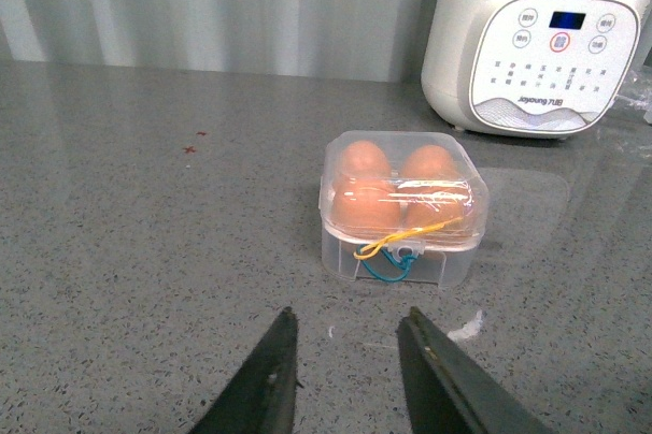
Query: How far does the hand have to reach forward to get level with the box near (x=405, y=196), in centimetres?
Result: It's 14.5 centimetres.
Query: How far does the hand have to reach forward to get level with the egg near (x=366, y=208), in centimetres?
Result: It's 14.2 centimetres.
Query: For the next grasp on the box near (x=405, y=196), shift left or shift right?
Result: For the box near (x=405, y=196), it's right.
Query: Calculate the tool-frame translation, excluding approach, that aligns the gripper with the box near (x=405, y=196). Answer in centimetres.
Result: Move the gripper 4.7 centimetres right and 3.5 centimetres down.
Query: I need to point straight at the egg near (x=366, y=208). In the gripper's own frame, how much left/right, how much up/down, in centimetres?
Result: To line the gripper up with the egg near (x=366, y=208) in its own frame, it should move 2.5 centimetres right and 4.2 centimetres down.
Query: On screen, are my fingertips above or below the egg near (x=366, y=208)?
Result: The fingertips appear below the egg near (x=366, y=208) in the image.
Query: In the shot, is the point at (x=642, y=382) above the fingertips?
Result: No.
